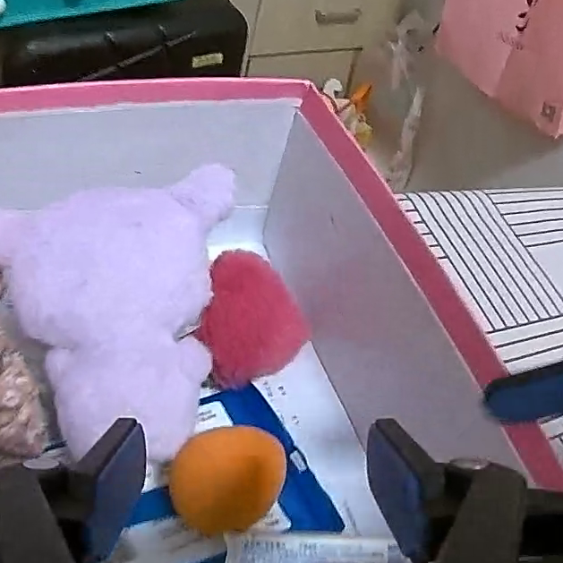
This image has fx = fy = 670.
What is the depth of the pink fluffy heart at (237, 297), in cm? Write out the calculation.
Real size ≈ 6.0 cm
Opposite edges: (219, 255), (270, 374)
Size in pixels = √((270 - 219)² + (374 - 255)²) = 129 px
Depth = focal length × real size / size in pixels = 670 × 6.0 / 129 = 31.2 cm
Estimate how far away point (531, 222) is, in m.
0.458
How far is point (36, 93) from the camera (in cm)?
26.3
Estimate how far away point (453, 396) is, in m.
0.233
